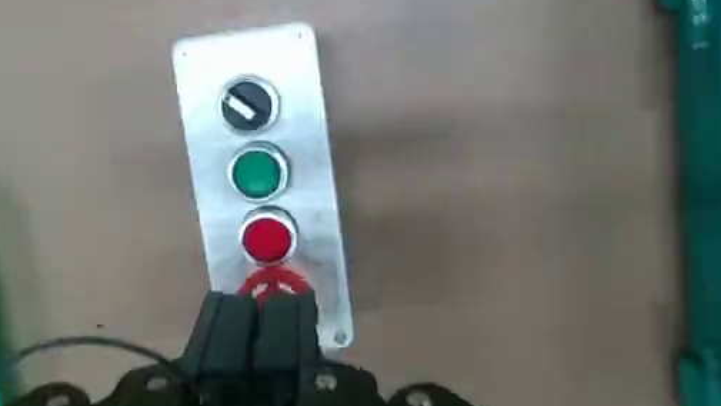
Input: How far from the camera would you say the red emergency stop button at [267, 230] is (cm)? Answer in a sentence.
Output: The depth of the red emergency stop button at [267, 230] is 27.2 cm.
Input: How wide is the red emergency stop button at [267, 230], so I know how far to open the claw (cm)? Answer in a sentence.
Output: The physical width of the red emergency stop button at [267, 230] comes out to 2.7 cm.
